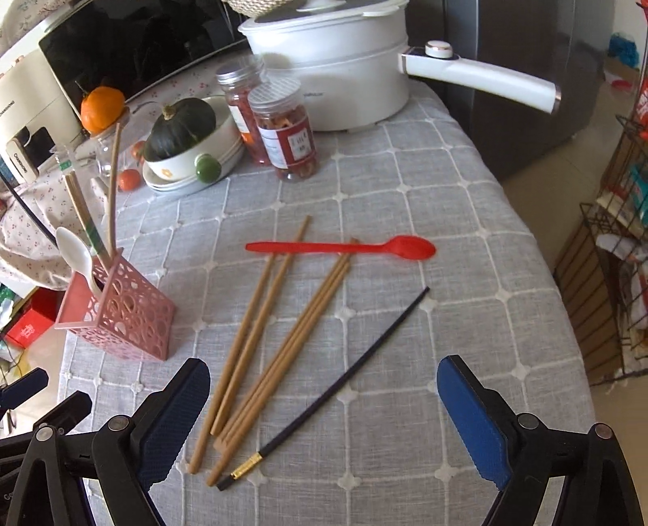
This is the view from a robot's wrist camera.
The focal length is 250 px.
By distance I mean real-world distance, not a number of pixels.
**Judging from the image, how far is point (x=428, y=130) from point (x=404, y=50)?**
Approx. 12.0 cm.

**Judging from the image, how far is point (x=426, y=223) from point (x=438, y=268)?**
Approx. 5.4 cm.

**Judging from the image, how far is point (x=552, y=213) from point (x=286, y=508)?**
Approx. 84.8 cm.

**Could you estimate how far point (x=426, y=223) is from the camera?**
Approx. 29.0 cm.

**Need to know the nearer one: point (x=552, y=213) or point (x=428, y=130).**
Point (x=428, y=130).

